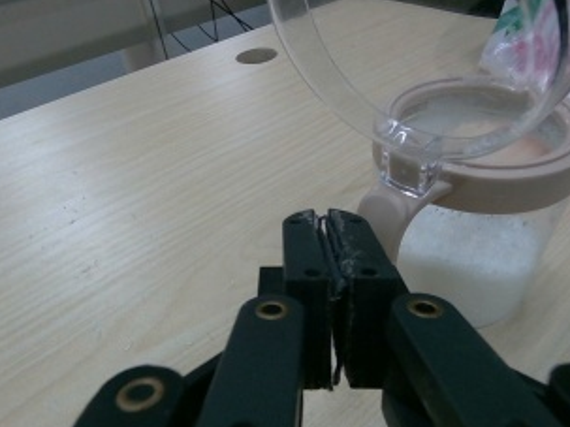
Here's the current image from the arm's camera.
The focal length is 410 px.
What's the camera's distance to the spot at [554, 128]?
The camera is 0.152 meters from the spot at [554, 128].
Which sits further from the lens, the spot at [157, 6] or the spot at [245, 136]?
The spot at [157, 6], it's more distant.
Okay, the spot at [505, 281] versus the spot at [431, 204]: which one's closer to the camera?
Pretty sure it's the spot at [431, 204].
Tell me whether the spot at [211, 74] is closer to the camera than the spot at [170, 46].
yep
